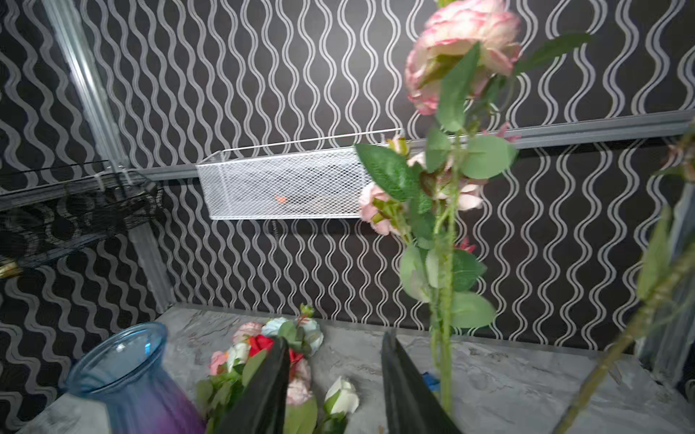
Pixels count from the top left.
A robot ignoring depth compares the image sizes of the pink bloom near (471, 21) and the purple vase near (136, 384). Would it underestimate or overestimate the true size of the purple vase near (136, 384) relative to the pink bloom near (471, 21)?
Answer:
Underestimate
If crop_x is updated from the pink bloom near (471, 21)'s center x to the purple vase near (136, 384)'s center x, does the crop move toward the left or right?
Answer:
Left
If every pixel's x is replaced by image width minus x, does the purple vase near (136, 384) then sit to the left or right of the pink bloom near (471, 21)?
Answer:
Right
